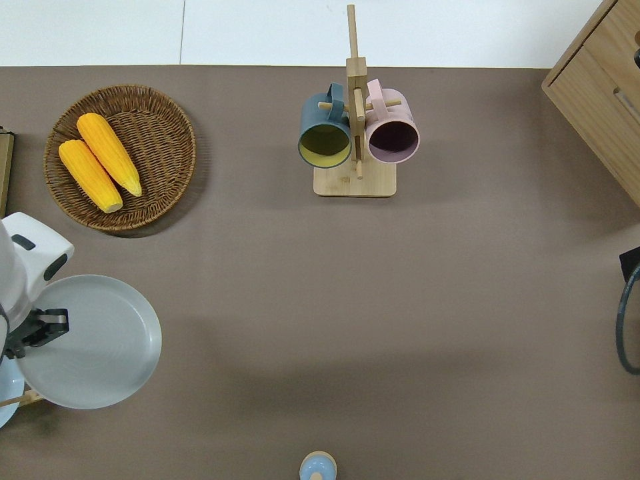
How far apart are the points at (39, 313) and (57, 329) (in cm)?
2.9
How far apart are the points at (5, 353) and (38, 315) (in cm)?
8.6
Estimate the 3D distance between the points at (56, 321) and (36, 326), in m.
0.025
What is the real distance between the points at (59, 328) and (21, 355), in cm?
9.0
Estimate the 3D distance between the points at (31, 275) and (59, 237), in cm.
5.1
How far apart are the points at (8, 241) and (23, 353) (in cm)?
28.4
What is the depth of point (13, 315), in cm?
41.0
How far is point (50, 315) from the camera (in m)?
0.520
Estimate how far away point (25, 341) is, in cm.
54.0
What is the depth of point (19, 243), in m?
0.436
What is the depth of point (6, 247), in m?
0.354
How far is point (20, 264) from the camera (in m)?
0.406
